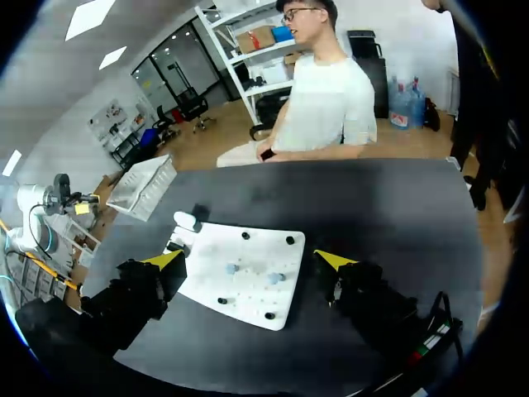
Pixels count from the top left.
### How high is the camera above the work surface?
The camera is at 26.0 centimeters.

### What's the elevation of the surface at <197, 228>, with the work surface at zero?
Its height is 1.8 centimeters.

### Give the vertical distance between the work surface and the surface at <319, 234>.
Its height is 0.0 centimeters.

